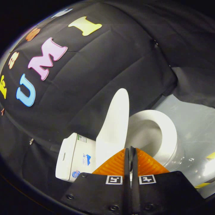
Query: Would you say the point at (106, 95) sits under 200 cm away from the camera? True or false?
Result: True.
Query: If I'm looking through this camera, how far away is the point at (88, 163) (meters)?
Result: 0.454
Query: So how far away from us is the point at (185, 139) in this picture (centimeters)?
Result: 60.5
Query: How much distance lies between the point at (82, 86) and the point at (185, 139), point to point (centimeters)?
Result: 106.5
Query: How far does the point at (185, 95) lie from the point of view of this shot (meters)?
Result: 0.858
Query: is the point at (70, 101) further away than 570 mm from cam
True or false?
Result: True.
